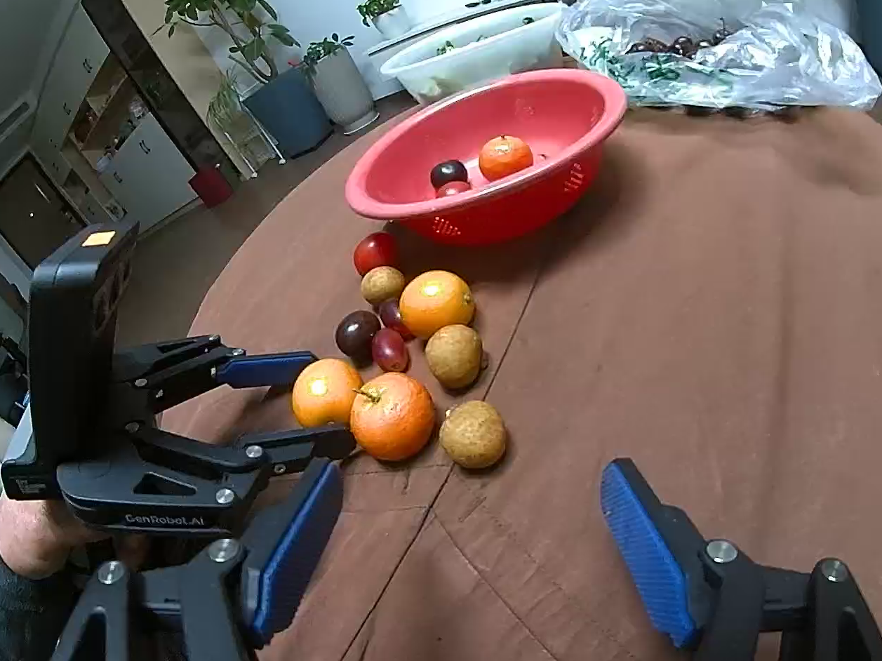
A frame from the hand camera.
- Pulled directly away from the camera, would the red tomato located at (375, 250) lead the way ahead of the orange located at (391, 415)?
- Yes.
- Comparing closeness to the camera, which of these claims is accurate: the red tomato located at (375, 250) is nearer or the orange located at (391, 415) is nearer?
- The orange is nearer.
